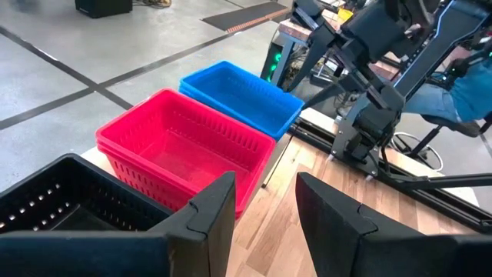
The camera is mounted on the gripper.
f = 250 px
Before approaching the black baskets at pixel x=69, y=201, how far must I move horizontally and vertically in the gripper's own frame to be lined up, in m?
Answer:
left: 0.18, down: 0.08
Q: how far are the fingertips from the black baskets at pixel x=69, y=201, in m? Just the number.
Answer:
0.22
